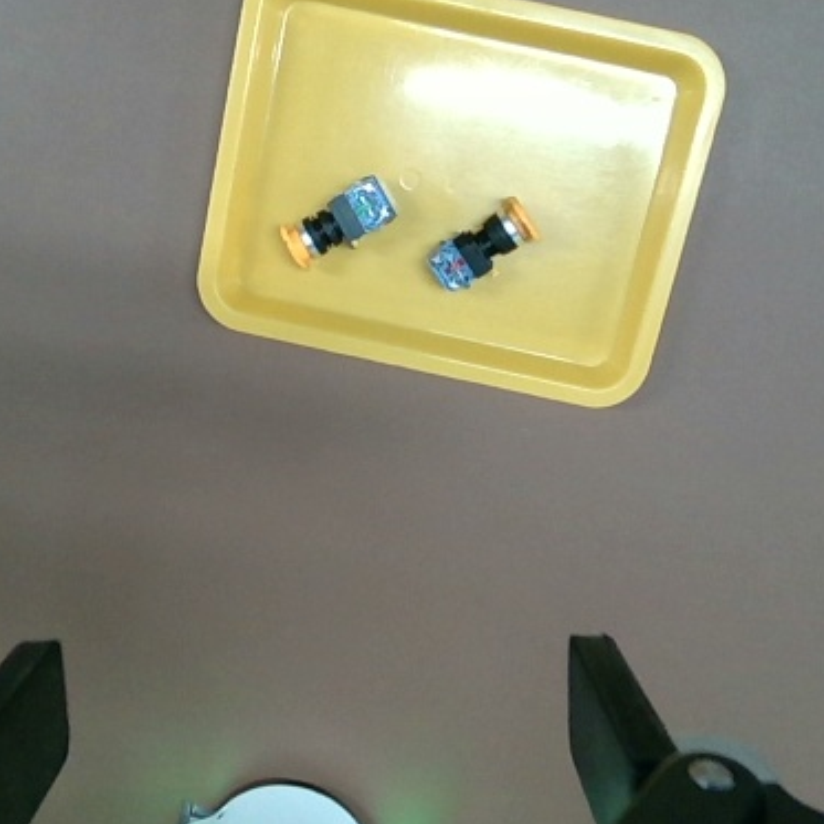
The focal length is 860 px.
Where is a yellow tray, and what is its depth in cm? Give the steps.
Location: (473, 100)
Opposite edges: (221, 132), (686, 230)
Size in pixels = √((686 − 221)² + (230 − 132)²) = 475 px
Physical size ≈ 33.0 cm
Distance from the camera = focal length × physical size ÷ size in pixels = 860 × 33.0 ÷ 475 = 59.7 cm
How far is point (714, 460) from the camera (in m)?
0.644
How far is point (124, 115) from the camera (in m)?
0.632
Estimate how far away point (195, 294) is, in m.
0.653
